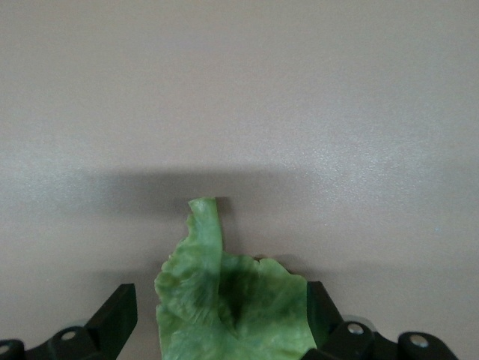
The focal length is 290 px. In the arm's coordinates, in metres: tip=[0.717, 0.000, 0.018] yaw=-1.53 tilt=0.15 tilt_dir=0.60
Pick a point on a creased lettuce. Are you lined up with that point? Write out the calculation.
Creased lettuce: at (239, 307)
Where the gripper would land: (226, 275)
Error right in the picture ≈ 0.009 m
Error up in the picture ≈ -0.020 m
Picture right, in the arm's axes = (cos(yaw), sin(yaw)) = (cos(-1.53), sin(-1.53)) = (0.041, -0.999)
Picture up, in the arm's axes = (-sin(yaw), cos(yaw)) = (0.999, 0.041)
Move = error right × picture right + error up × picture up = 0.009 × (0.041, -0.999) + (-0.020) × (0.999, 0.041) = (-0.020, -0.010) m
Goal = tip + move = (0.717, 0.000) + (-0.020, -0.010) = (0.697, -0.010) m
Distance to move = √((-0.020)² + (-0.010)²) = 0.022 m
Lined up (within 0.02 m)? 0.022 ≥ 0.02, so no
